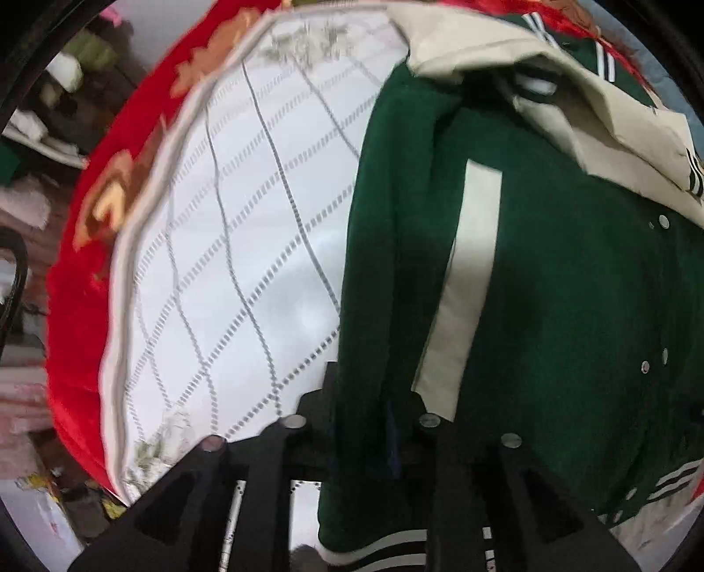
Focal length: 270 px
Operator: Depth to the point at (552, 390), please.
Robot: About 3.7 in.
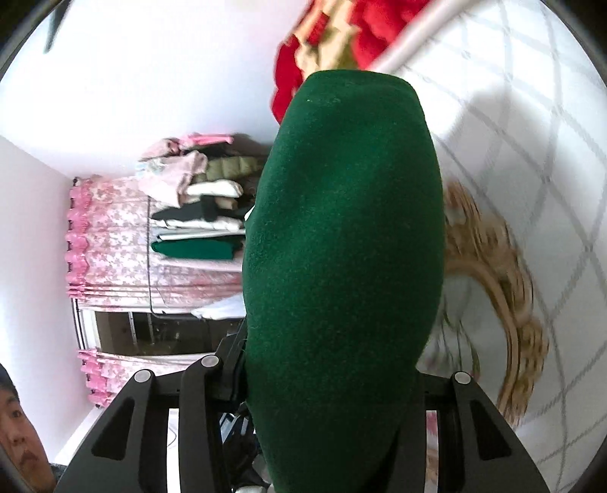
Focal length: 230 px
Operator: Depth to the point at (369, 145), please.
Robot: About 3.0 in.
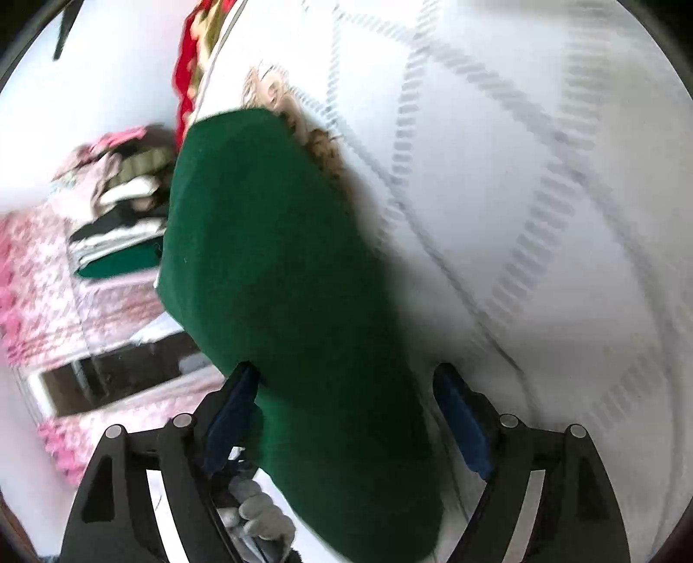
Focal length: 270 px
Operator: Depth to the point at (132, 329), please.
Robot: About 73.3 in.
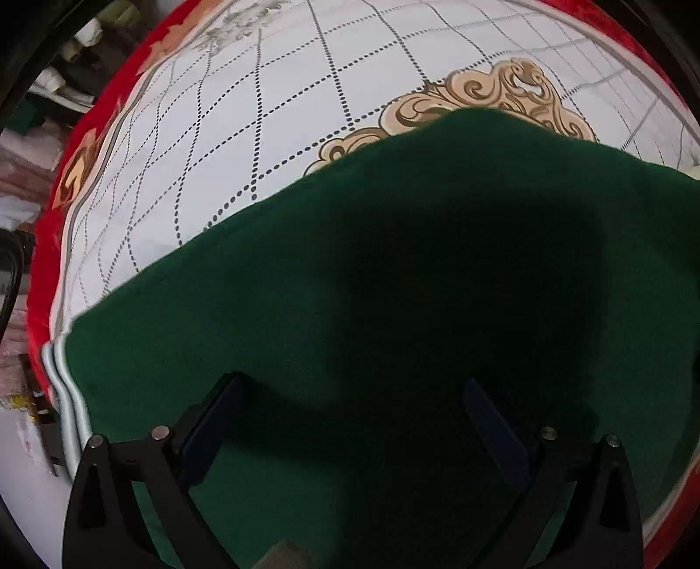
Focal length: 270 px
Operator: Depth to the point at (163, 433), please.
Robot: About 2.3 in.
